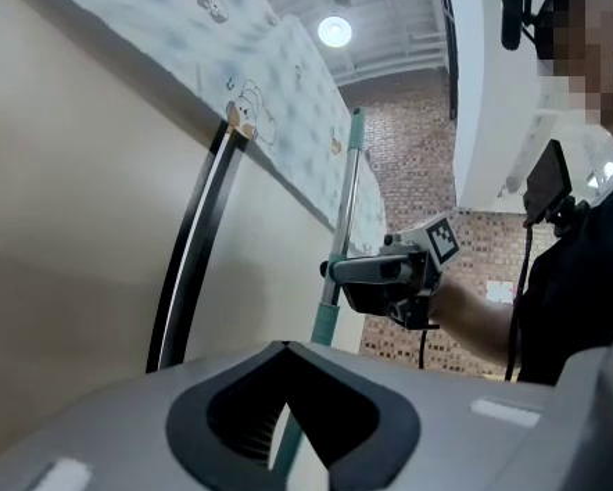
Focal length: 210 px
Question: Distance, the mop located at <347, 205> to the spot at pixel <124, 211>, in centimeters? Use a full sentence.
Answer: From the mop located at <347, 205> to the spot at pixel <124, 211> it is 26.3 cm.

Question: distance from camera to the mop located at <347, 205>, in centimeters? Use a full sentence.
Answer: From the look of it, the mop located at <347, 205> is 28.1 cm from the camera.

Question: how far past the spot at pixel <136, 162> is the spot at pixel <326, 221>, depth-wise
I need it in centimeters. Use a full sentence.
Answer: Compared with the spot at pixel <136, 162>, the spot at pixel <326, 221> is farther from the lens by 32.1 cm.

